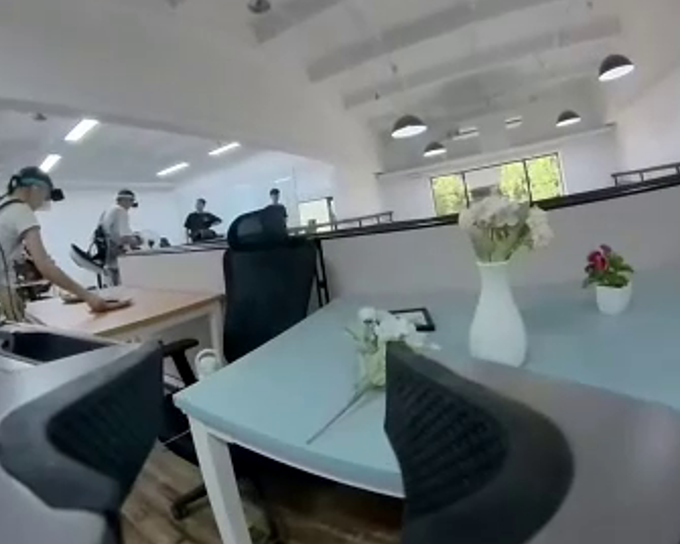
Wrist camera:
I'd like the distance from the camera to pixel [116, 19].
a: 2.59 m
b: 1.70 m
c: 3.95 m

b

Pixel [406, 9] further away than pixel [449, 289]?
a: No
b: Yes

b

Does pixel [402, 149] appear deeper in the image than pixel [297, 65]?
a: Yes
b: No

a

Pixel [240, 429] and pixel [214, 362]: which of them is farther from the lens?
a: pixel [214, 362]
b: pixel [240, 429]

a

